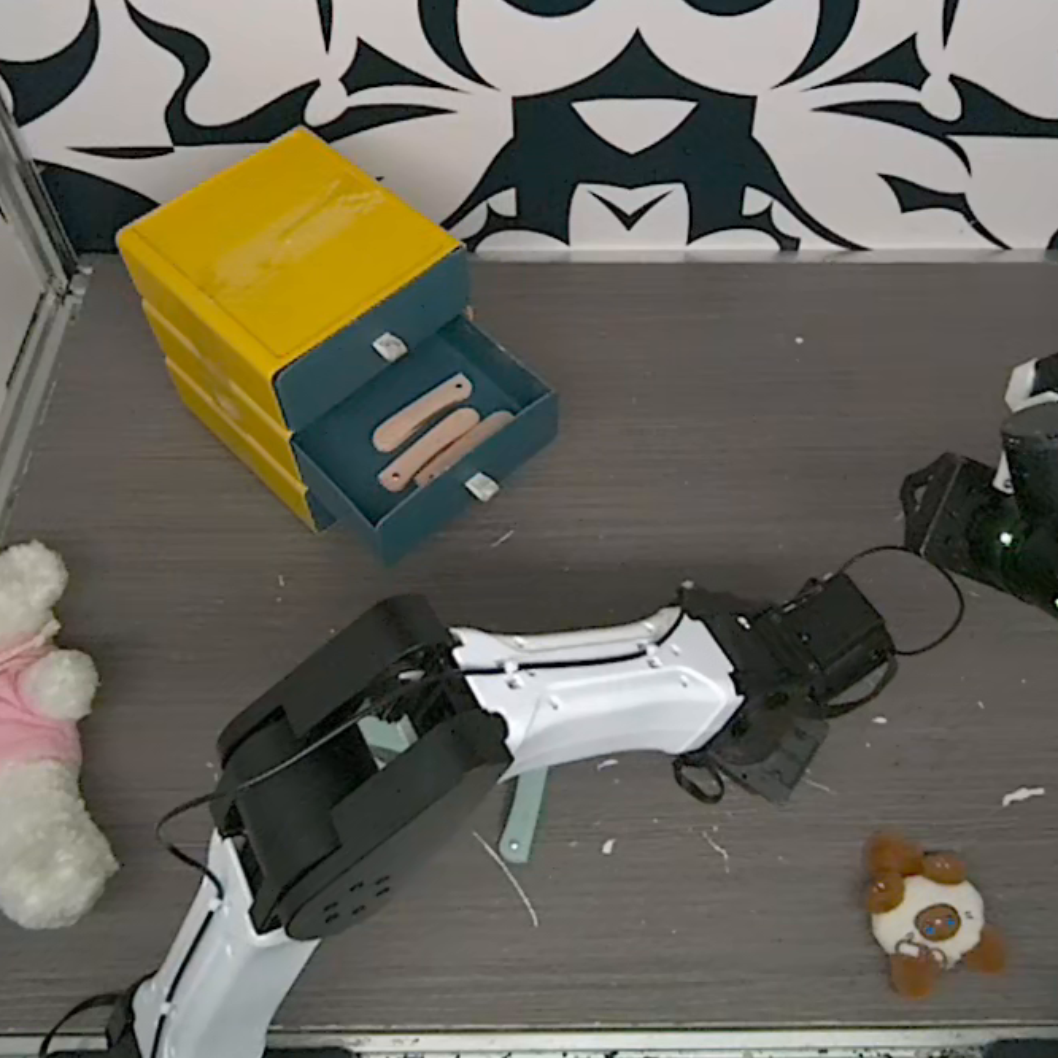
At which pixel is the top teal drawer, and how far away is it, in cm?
(421, 315), 90.7 cm
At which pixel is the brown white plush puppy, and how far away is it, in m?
(928, 907), 0.802 m
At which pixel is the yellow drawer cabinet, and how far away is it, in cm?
(267, 258), 93.3 cm
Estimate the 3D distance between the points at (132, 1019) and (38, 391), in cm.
68.4
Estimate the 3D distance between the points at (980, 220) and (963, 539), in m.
0.622
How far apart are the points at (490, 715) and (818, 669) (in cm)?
26.6
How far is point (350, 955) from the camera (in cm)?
82.6
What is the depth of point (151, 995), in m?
0.628
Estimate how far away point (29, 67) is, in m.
1.102
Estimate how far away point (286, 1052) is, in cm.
77.3
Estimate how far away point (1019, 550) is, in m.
0.660
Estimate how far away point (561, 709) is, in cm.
54.3
